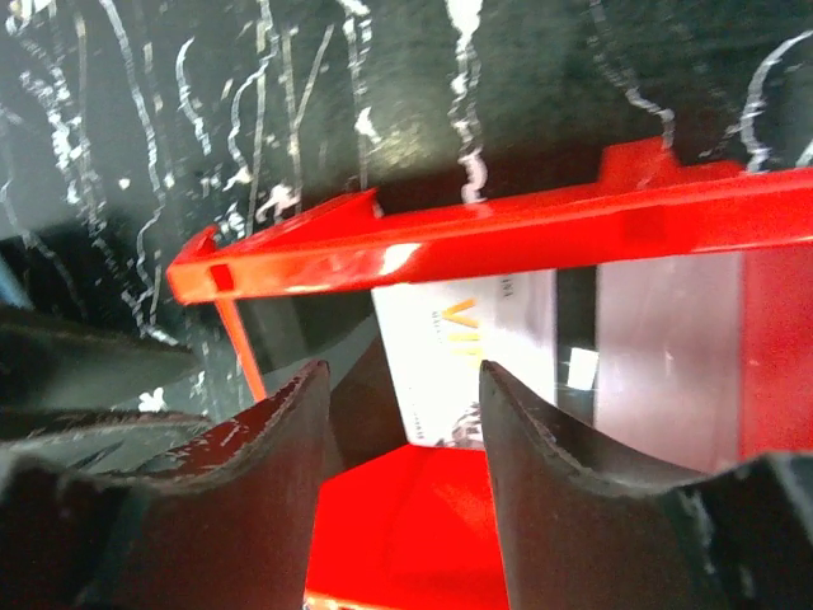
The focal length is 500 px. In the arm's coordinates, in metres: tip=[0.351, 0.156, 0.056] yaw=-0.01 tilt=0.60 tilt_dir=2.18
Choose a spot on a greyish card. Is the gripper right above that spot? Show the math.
Greyish card: at (661, 337)
Where the gripper would land: (442, 329)
Gap right in the image ~ 0.071 m
Gap up in the image ~ 0.006 m
Image right, in the arm's axes = (cos(yaw), sin(yaw)) = (cos(-0.01), sin(-0.01)) = (1.000, -0.010)
Image up, in the arm's axes = (-sin(yaw), cos(yaw)) = (0.010, 1.000)
Move = gap right * image right + gap up * image up = 0.071 * (1.000, -0.010) + 0.006 * (0.010, 1.000) = (0.071, 0.005) m
Goal = tip + move = (0.351, 0.156) + (0.071, 0.005) = (0.422, 0.161) m
Distance to move = sqrt(0.071**2 + 0.005**2) = 0.071 m
Lined up (within 0.02 m)? 0.071 >= 0.02, so no
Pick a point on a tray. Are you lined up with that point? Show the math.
Tray: at (534, 229)
Where the gripper would land: (442, 329)
Gap right in the image ~ 0.038 m
Gap up in the image ~ 0.054 m
Image right, in the arm's axes = (cos(yaw), sin(yaw)) = (cos(-0.01), sin(-0.01)) = (1.000, -0.010)
Image up, in the arm's axes = (-sin(yaw), cos(yaw)) = (0.010, 1.000)
Move = gap right * image right + gap up * image up = 0.038 * (1.000, -0.010) + 0.054 * (0.010, 1.000) = (0.039, 0.054) m
Goal = tip + move = (0.351, 0.156) + (0.039, 0.054) = (0.390, 0.210) m
Distance to move = sqrt(0.039**2 + 0.054**2) = 0.067 m
Lined up (within 0.02 m)? 0.067 >= 0.02, so no
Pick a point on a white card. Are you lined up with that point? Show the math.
White card: at (465, 356)
Where the gripper would land: (442, 329)
Gap right in the image ~ 0.009 m
Gap up in the image ~ -0.010 m
Image right, in the arm's axes = (cos(yaw), sin(yaw)) = (cos(-0.01), sin(-0.01)) = (1.000, -0.010)
Image up, in the arm's axes = (-sin(yaw), cos(yaw)) = (0.010, 1.000)
Move = gap right * image right + gap up * image up = 0.009 * (1.000, -0.010) + (-0.010) * (0.010, 1.000) = (0.009, -0.010) m
Goal = tip + move = (0.351, 0.156) + (0.009, -0.010) = (0.360, 0.146) m
Distance to move = sqrt(0.009**2 + (-0.010)**2) = 0.013 m
Lined up (within 0.02 m)? 0.013 < 0.02, so yes
